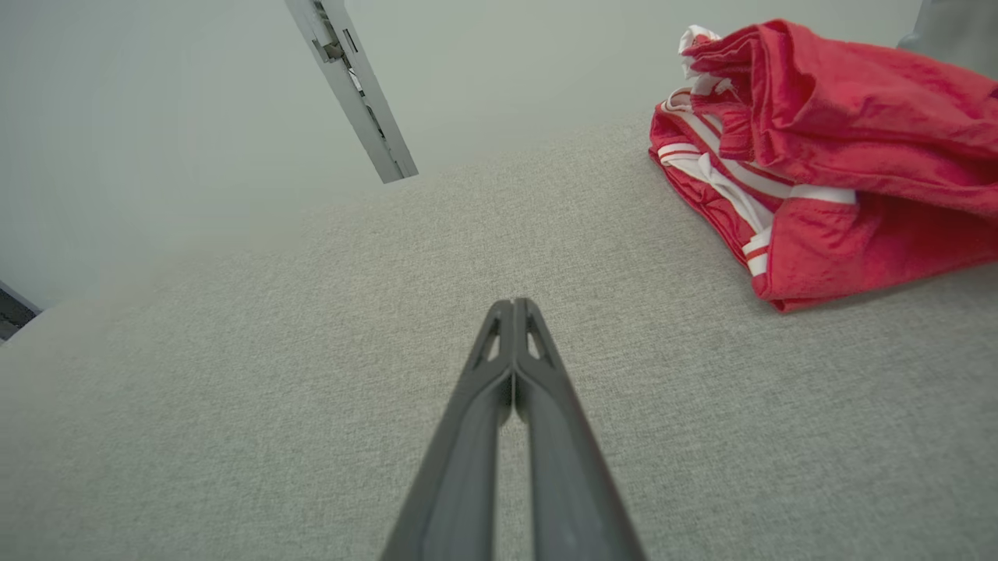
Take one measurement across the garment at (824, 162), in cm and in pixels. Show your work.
Real size: about 11.9 cm
Endpoints: (824, 39), (824, 301)
Size in the image = 301 - 39 = 262 px
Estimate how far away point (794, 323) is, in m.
0.18
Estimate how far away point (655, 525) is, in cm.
14.0
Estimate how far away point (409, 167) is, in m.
0.76
